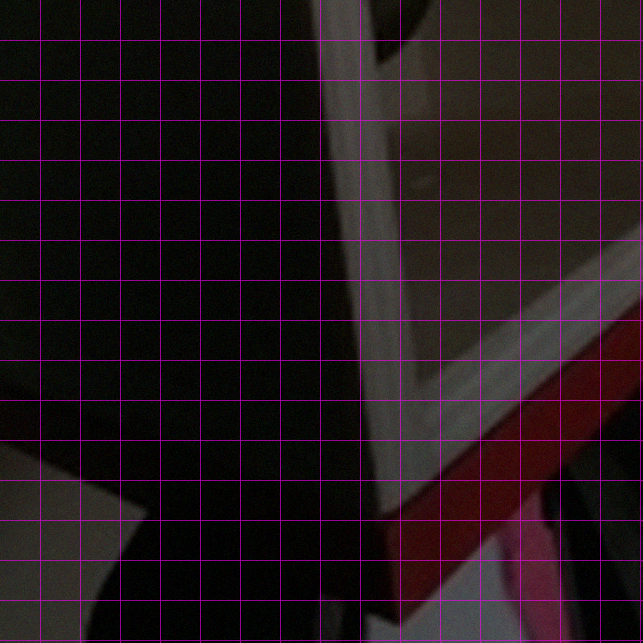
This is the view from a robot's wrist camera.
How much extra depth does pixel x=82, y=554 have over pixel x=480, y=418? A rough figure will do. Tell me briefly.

Roughly 67 millimetres.

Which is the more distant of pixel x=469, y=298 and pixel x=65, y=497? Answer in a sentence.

The farther one is pixel x=65, y=497.

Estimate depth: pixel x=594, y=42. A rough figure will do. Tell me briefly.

Roughly 128 millimetres.

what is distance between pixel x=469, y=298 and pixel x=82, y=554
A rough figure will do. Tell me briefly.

About 78 millimetres, straight-line.

